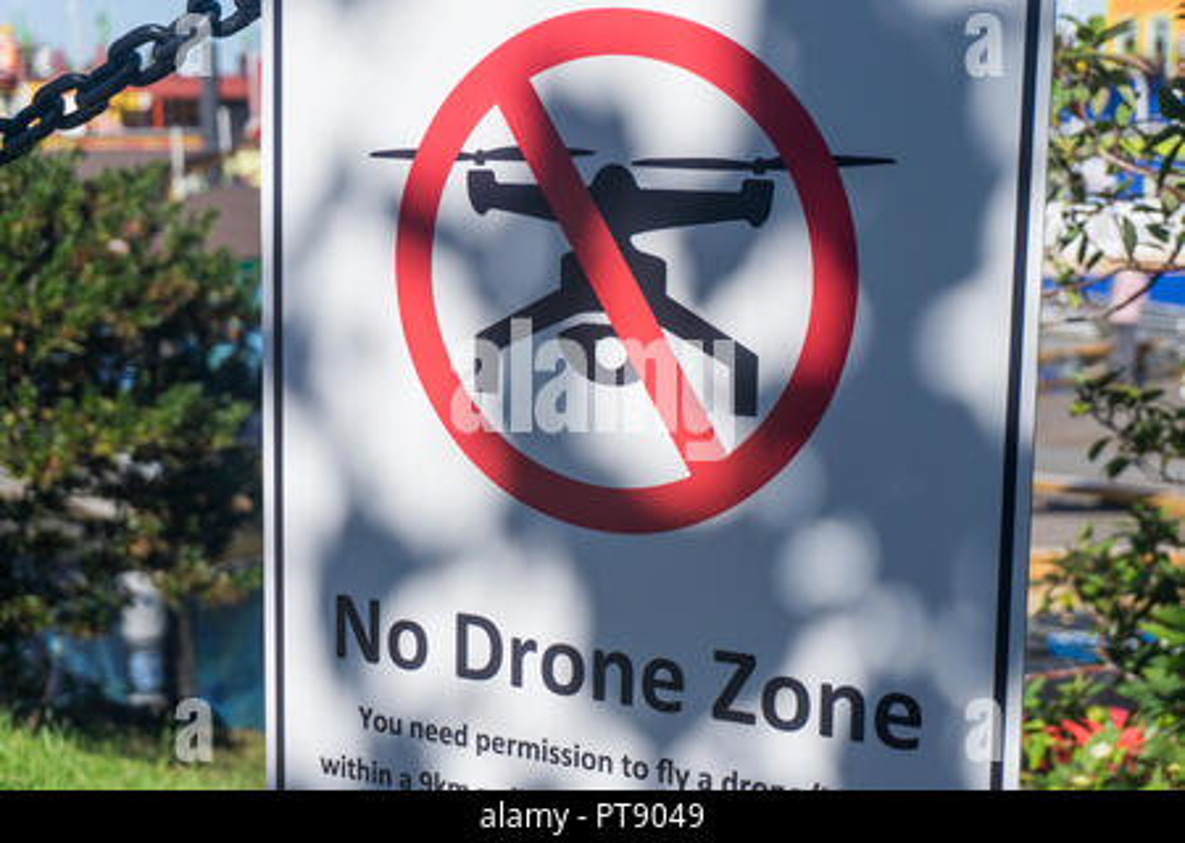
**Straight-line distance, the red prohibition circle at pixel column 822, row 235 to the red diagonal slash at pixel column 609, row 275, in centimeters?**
12.4

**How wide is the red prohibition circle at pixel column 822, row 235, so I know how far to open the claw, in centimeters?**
25.6

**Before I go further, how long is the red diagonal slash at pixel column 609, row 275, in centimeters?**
23.7

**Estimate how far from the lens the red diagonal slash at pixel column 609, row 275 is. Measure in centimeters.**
120.5

